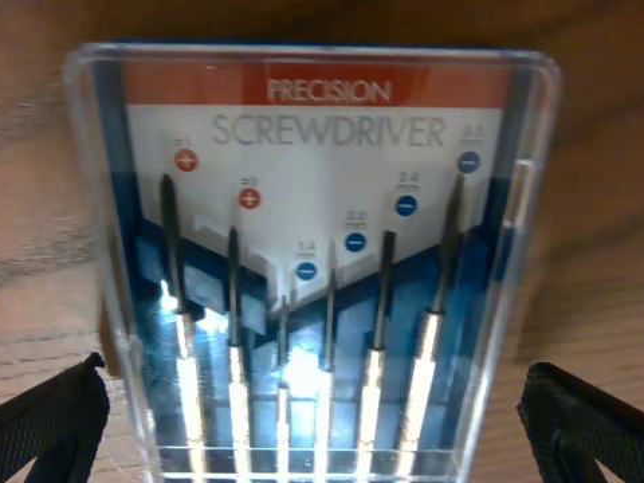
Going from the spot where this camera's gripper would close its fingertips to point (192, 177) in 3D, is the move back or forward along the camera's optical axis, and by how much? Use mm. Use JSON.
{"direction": "back", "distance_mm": 17}

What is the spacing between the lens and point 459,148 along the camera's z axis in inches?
3.06

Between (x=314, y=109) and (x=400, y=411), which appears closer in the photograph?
(x=314, y=109)

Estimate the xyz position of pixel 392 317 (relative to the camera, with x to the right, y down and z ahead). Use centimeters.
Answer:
(1.4, 1.5, 8.8)

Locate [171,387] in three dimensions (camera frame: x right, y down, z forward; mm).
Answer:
(-32, 31, 92)

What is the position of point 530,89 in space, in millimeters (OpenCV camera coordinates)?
(35, -25, 73)

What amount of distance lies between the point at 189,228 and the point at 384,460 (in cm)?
7.1

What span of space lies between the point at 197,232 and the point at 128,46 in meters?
0.034

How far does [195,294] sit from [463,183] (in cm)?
5.5

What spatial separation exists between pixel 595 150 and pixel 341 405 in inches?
2.86

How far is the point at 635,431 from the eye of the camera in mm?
66

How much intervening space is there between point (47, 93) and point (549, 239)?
0.100m

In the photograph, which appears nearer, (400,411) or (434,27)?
(434,27)

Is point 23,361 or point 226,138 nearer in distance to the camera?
point 226,138

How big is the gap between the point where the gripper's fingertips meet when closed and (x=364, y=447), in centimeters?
2.0

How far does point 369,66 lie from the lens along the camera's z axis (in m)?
0.070

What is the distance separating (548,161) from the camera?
0.273 ft

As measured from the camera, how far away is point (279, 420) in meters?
0.098

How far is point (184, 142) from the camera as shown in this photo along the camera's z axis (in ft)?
0.246

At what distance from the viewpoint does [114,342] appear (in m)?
0.098

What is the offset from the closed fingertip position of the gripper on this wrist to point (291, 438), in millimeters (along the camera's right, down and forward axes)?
(-4, 11, 5)

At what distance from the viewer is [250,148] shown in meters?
0.076

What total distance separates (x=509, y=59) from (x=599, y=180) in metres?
0.033

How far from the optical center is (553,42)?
0.244 ft

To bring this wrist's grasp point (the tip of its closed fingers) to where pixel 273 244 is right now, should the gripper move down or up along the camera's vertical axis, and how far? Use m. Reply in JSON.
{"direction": "up", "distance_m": 0.034}
